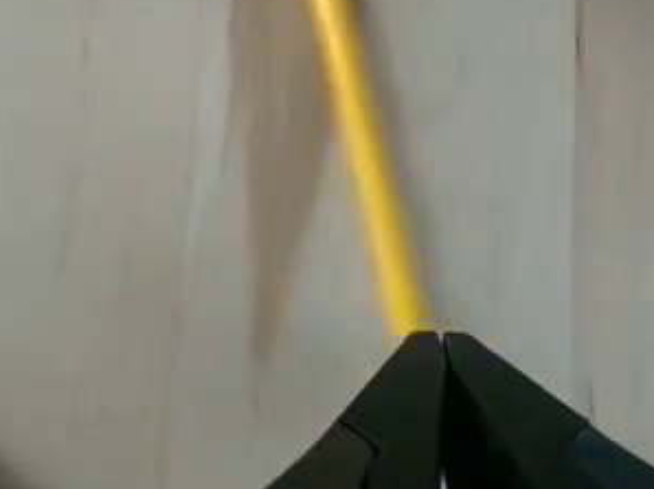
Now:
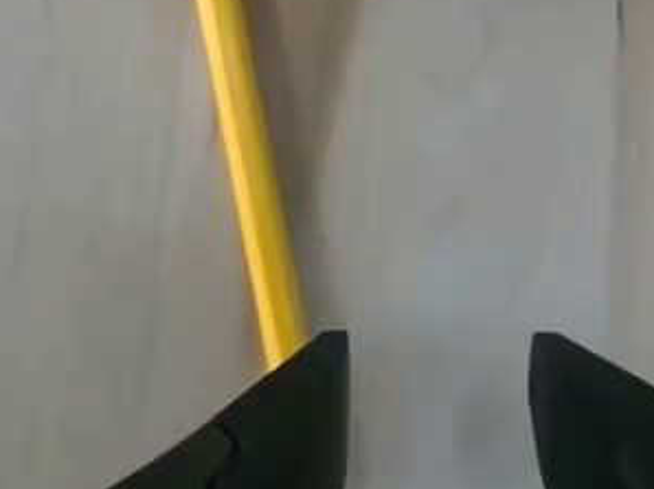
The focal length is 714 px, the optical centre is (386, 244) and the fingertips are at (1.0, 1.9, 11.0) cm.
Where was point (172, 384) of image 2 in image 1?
[194, 374]
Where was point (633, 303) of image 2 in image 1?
[590, 303]
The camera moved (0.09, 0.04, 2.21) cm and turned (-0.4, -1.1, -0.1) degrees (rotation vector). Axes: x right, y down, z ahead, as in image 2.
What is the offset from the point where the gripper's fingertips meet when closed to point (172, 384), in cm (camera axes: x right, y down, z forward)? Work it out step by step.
Same point in image 1: (194, 374)
Lens distortion: small
Without the rotation = (194, 374) rotated by (0.4, 1.1, 0.1) degrees = (209, 368)
Parallax in x = 209 - 172 = 37 px
Pixels from centre = 209 - 386 = -177 px
Depth = (focal length · move right - pixels from centre · move ahead) / parallax = (714 · 0.09 - (-177) · 2.21) / 37 = (64.26 - (-391.17)) / 37 = 455.43 / 37 = 12.3 cm
Right of the camera = (x - centre x) · depth / focal length = (172 - 386) · 12.3 / 714 = -3.7 cm
Down from the camera = (y - centre y) · depth / focal length = (384 - 244) · 12.3 / 714 = 2.4 cm
Offset = (right, down, depth) - fingertips = (-3.7, 2.4, 12.3) - (1.0, 1.9, 11.0) = (-4.7, 0.5, 1.3) cm
Between the fingers? maybe
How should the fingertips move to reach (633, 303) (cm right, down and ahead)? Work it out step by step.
Same point in image 1: (590, 303)
Lens distortion: small
Without the rotation = (590, 303) rotated by (0.4, 1.1, 0.1) degrees = (605, 299)
Parallax in x = 605 - 633 = -28 px
Pixels from centre = 605 - 386 = 219 px
Depth = (focal length · move right - pixels from centre · move ahead) / parallax = (714 · 0.09 - 219 · 2.21) / (-28) = (64.26 - 483.99) / (-28) = -419.73 / (-28) = 15.0 cm
Right of the camera = (x - centre x) · depth / focal length = (633 - 386) · 15.0 / 714 = 5.2 cm
Down from the camera = (y - centre y) · depth / focal length = (303 - 244) · 15.0 / 714 = 1.2 cm
Offset = (right, down, depth) - fingertips = (5.2, 1.2, 15.0) - (1.0, 1.9, 11.0) = (4.2, -0.7, 4.0) cm
Between the fingers? no
